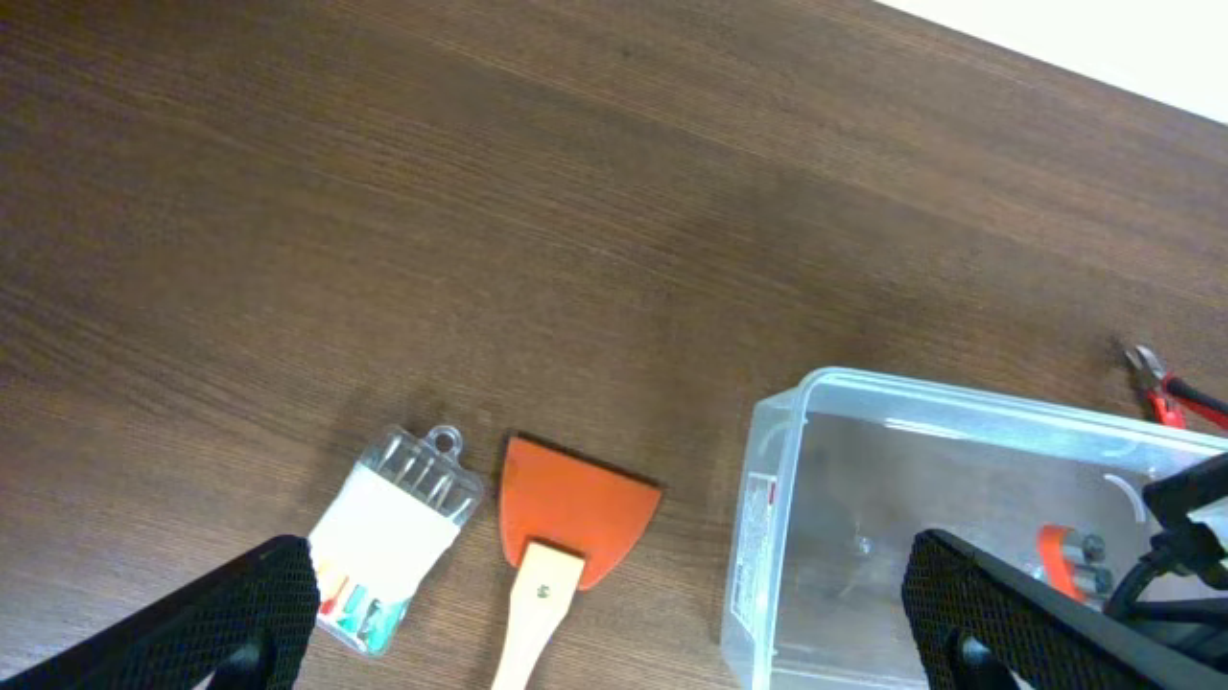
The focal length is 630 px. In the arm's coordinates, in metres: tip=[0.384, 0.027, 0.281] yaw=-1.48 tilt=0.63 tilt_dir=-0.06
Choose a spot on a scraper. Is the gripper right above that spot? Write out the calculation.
Scraper: pixel (578, 508)
Spot straight below the gripper: (560, 479)
Error right in the image ~ 0.011 m
Error up in the image ~ -0.017 m
Image right, in the arm's axes = (cos(yaw), sin(yaw)) = (cos(-1.48), sin(-1.48)) = (0.091, -0.996)
Image up, in the arm's axes = (-sin(yaw), cos(yaw)) = (0.996, 0.091)
Move = error right * image right + error up * image up = 0.011 * (0.091, -0.996) + (-0.017) * (0.996, 0.091) = (-0.016, -0.013) m
Target = tip + move = (0.384, 0.027) + (-0.016, -0.013) = (0.368, 0.014) m
Distance to move = sqrt((-0.016)**2 + (-0.013)**2) = 0.021 m
Lined up (within 0.02 m)? 0.021 >= 0.02, so no
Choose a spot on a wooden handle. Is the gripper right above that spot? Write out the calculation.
Wooden handle: pixel (547, 577)
Spot straight below the gripper: (560, 479)
Error right in the image ~ -0.006 m
Error up in the image ~ -0.055 m
Image right, in the arm's axes = (cos(yaw), sin(yaw)) = (cos(-1.48), sin(-1.48)) = (0.091, -0.996)
Image up, in the arm's axes = (-sin(yaw), cos(yaw)) = (0.996, 0.091)
Move = error right * image right + error up * image up = -0.006 * (0.091, -0.996) + (-0.055) * (0.996, 0.091) = (-0.055, 0.001) m
Target = tip + move = (0.384, 0.027) + (-0.055, 0.001) = (0.329, 0.028) m
Distance to move = sqrt((-0.055)**2 + 0.001**2) = 0.055 m
Lined up (within 0.02 m)? 0.055 >= 0.02, so no
